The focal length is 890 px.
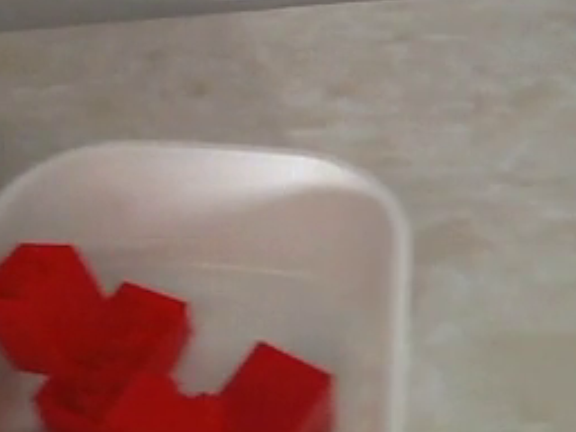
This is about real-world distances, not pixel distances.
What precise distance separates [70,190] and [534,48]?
294 mm

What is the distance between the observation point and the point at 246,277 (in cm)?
39.3

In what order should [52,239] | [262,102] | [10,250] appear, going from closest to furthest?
[10,250], [52,239], [262,102]

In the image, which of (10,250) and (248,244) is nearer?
(10,250)

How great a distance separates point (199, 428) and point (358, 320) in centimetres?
11.4

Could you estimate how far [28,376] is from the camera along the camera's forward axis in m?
0.36

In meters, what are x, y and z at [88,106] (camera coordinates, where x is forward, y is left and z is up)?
(0.500, 0.115, 0.063)

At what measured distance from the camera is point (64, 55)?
541mm

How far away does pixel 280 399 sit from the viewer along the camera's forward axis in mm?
315

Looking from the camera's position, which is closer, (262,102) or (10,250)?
(10,250)

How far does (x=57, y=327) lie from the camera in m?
0.33

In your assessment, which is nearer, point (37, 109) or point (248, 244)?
point (248, 244)

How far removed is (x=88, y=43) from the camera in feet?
1.81

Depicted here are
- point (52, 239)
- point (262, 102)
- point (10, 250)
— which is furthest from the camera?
point (262, 102)

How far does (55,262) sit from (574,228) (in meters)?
0.23

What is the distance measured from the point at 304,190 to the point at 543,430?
0.13m

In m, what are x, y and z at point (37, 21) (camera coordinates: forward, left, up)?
(0.591, 0.173, 0.134)

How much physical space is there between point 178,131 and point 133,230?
107 millimetres

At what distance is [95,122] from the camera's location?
19.26 inches

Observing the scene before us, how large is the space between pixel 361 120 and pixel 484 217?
0.09 m

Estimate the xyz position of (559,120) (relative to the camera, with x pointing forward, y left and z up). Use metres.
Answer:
(0.472, -0.142, 0.051)

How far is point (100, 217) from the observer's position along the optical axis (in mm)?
382

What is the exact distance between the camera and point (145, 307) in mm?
357
